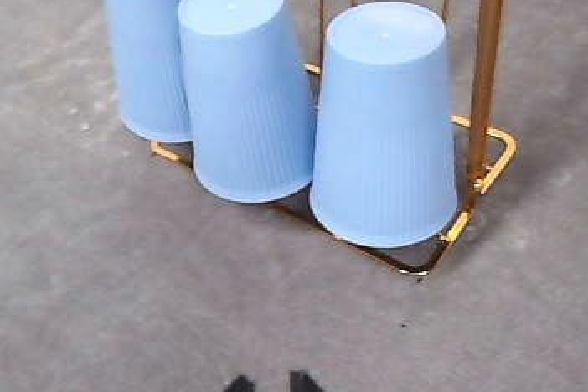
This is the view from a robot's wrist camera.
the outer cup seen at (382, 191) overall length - 122 millimeters.
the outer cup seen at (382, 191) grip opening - 63 millimeters.
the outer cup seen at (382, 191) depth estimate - 371 millimeters.
